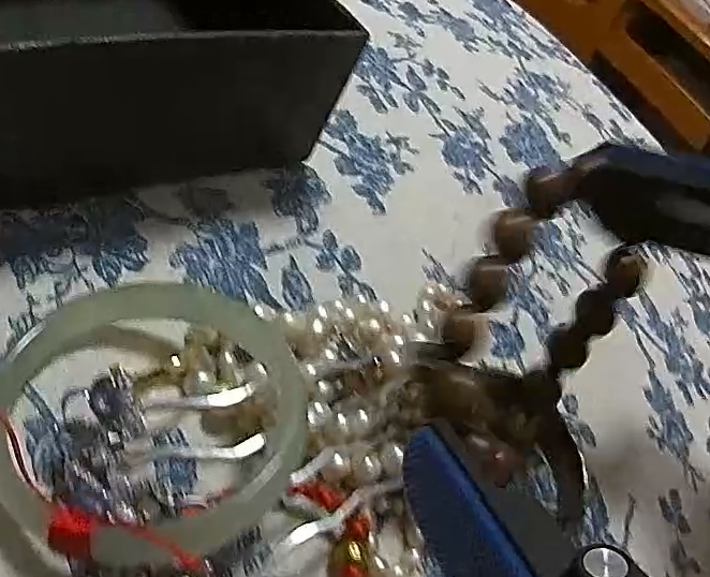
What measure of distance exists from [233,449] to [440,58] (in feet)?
0.859

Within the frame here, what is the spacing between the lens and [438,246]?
239 millimetres

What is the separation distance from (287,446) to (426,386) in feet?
0.170

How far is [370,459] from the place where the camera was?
0.520 feet

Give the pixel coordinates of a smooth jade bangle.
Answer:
(143,428)

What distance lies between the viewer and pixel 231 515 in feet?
0.388

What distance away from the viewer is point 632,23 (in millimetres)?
1223

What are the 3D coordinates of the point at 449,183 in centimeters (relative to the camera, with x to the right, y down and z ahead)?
(4.0, -4.2, 26.8)

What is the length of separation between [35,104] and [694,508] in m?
0.261

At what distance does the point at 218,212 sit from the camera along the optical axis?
0.659 feet

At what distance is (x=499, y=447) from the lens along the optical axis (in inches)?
7.11

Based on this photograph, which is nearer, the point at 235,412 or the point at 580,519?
the point at 235,412

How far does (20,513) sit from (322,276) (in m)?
0.117

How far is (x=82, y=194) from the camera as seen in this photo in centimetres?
17.6

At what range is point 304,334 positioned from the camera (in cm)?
16.7

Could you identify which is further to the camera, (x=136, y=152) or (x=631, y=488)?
(x=631, y=488)

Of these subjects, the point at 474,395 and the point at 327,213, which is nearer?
the point at 474,395

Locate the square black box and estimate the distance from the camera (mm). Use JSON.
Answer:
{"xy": [119, 88], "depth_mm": 152}

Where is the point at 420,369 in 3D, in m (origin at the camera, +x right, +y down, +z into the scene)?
(0.018, 0.021, 0.175)
